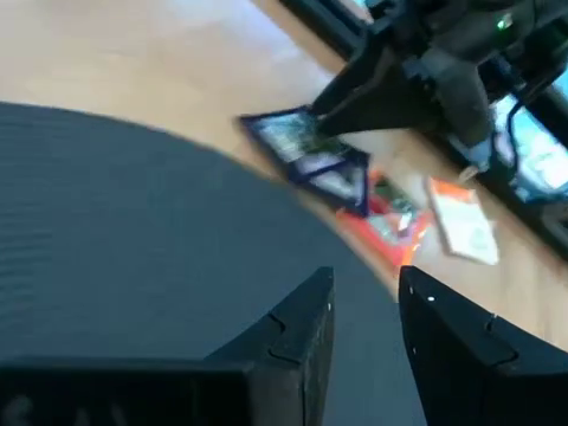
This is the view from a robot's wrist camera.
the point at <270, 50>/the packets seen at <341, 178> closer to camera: the packets seen at <341, 178>
